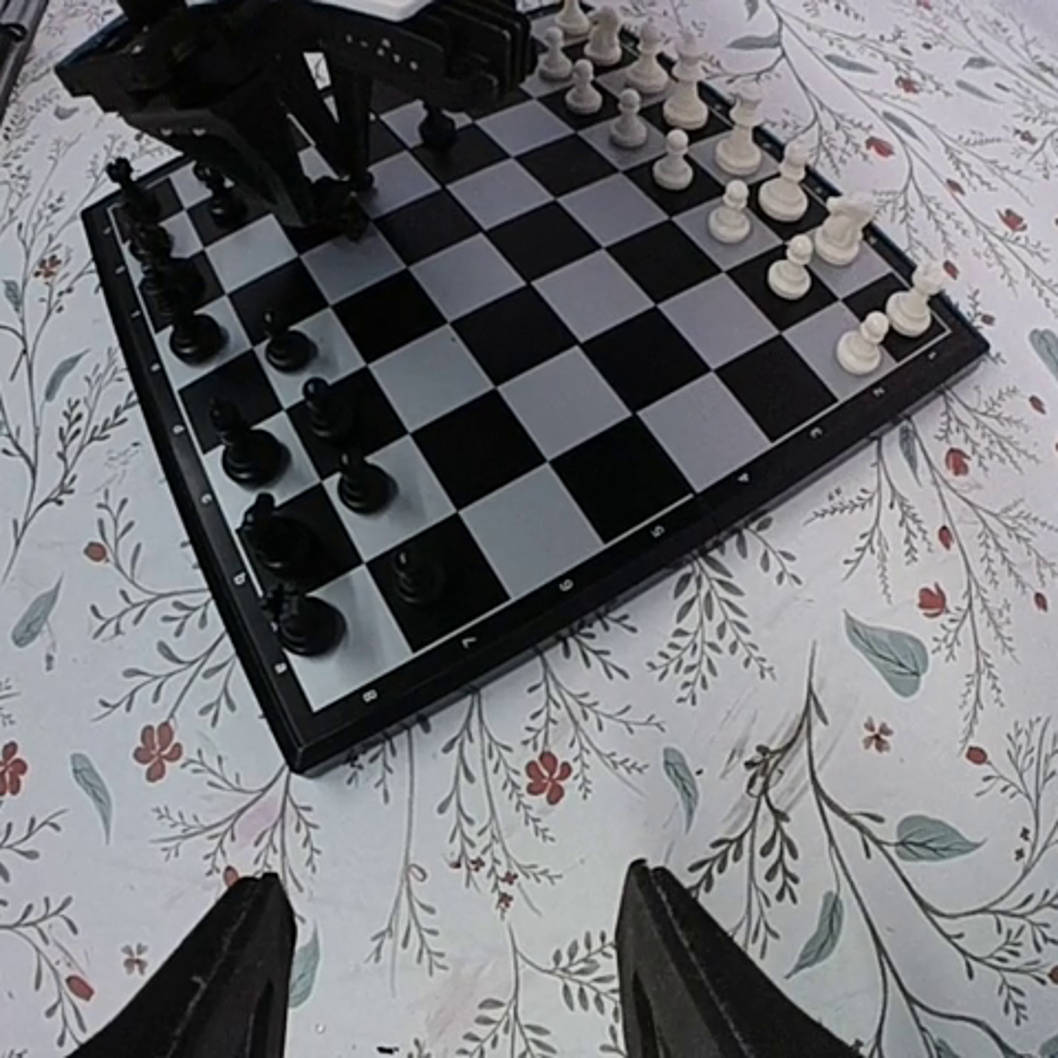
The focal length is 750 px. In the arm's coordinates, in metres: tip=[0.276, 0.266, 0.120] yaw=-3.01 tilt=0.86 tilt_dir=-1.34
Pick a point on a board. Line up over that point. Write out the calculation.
Board: pixel (580, 380)
Going straight down, the gripper lands at: (494, 869)
Gap right in the picture ≈ 0.035 m
Gap up in the picture ≈ 0.148 m
Picture right, in the arm's axes = (cos(yaw), sin(yaw)) = (cos(-3.01), sin(-3.01)) = (-0.991, -0.131)
Picture up, in the arm's axes = (-sin(yaw), cos(yaw)) = (0.131, -0.991)
Move = gap right · picture right + gap up · picture up = 0.035 · (-0.991, -0.131) + 0.148 · (0.131, -0.991) = (-0.015, -0.151) m
Target = tip + move = (0.276, 0.266) + (-0.015, -0.151) = (0.261, 0.115) m
Distance to move = √((-0.015)² + (-0.151)²) = 0.152 m
Already lined up (within 0.02 m)? 0.152 ≥ 0.02, so no
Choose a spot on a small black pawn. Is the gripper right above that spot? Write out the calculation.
Small black pawn: pixel (419, 571)
Going straight down, the gripper lands at: (494, 869)
Gap right in the picture ≈ -0.016 m
Gap up in the picture ≈ 0.083 m
Picture right, in the arm's axes = (cos(yaw), sin(yaw)) = (cos(-3.01), sin(-3.01)) = (-0.991, -0.131)
Picture up, in the arm's axes = (-sin(yaw), cos(yaw)) = (0.131, -0.991)
Move = gap right · picture right + gap up · picture up = -0.016 · (-0.991, -0.131) + 0.083 · (0.131, -0.991) = (0.027, -0.080) m
Target = tip + move = (0.276, 0.266) + (0.027, -0.080) = (0.303, 0.186) m
Distance to move = √(0.027² + (-0.080)²) = 0.084 m
Lined up (within 0.02 m)? 0.084 ≥ 0.02, so no
